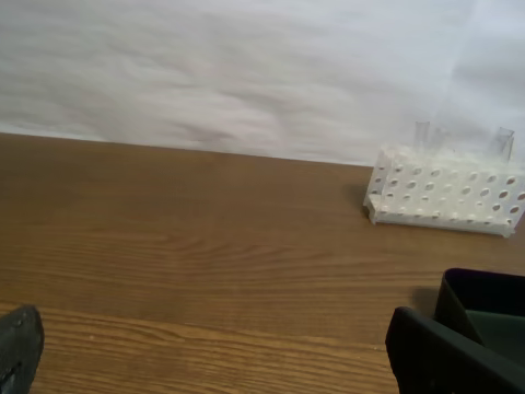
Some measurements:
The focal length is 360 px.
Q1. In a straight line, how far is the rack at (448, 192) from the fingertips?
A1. About 0.440 m

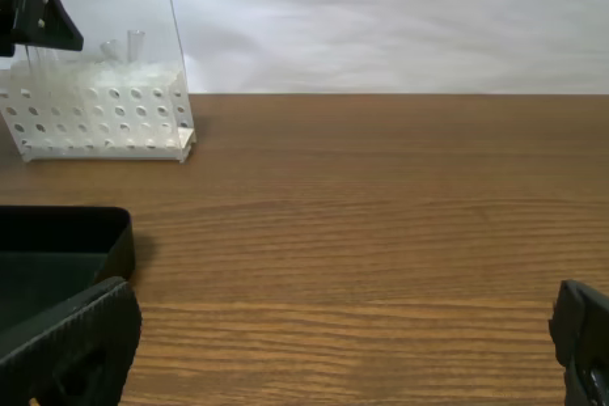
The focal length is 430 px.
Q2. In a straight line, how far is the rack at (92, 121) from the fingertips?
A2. About 0.434 m

